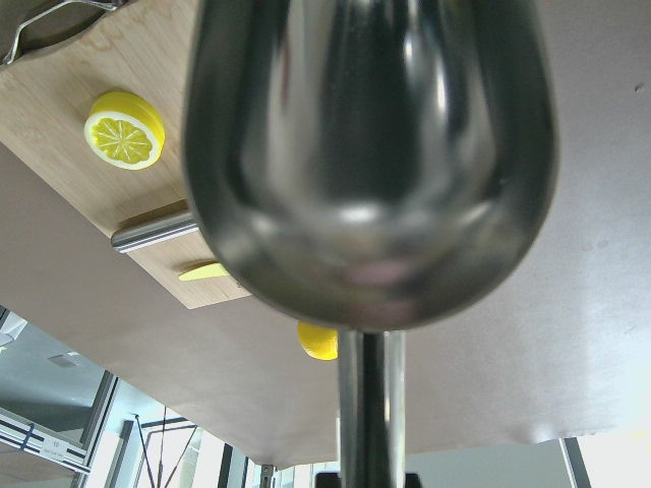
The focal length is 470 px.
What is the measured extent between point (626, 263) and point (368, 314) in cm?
54.7

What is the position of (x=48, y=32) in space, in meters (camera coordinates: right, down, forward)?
(-0.207, -0.157, 0.349)

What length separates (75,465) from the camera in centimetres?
127.3

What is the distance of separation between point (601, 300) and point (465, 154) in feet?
1.943

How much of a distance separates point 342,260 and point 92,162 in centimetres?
39.8

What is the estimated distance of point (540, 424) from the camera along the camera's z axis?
882 mm

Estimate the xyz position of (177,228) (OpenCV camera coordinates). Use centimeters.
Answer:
(-14.1, -1.4, 44.5)

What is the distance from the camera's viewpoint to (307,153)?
0.087 meters

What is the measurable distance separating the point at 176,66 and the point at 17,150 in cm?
17.8

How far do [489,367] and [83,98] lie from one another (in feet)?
2.107

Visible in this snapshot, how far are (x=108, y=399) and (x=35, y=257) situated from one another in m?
1.074

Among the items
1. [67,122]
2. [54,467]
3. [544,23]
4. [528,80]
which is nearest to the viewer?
[528,80]

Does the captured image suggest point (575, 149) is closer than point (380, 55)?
No

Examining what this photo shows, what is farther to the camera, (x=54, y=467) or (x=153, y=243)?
(x=54, y=467)

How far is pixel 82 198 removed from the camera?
452 mm

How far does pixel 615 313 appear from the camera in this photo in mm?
607

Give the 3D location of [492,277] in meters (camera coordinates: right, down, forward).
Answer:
(0.037, 0.008, 0.105)

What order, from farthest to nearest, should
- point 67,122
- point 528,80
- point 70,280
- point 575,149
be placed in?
point 70,280 > point 575,149 > point 67,122 > point 528,80

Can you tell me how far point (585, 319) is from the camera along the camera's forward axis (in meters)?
0.618

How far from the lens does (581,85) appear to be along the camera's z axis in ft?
1.220

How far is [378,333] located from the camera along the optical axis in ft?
0.331

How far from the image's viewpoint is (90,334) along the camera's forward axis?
26.47 inches
